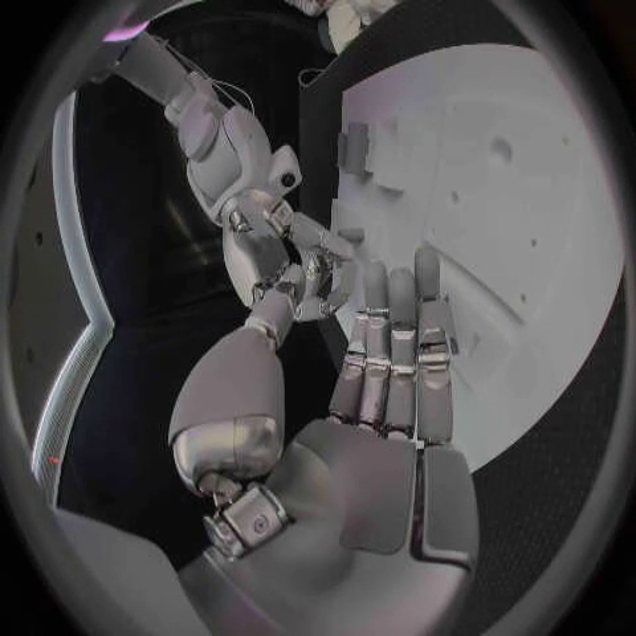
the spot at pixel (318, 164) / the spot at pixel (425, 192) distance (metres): 0.350
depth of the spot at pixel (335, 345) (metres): 0.492
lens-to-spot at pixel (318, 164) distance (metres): 0.394
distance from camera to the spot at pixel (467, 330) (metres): 0.122
